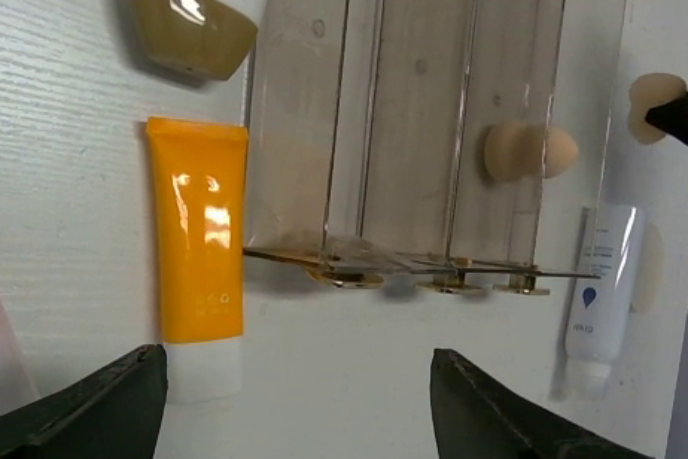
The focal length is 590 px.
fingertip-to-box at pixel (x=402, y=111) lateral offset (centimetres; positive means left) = -5
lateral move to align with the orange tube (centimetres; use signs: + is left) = 4
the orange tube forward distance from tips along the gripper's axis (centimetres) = 8
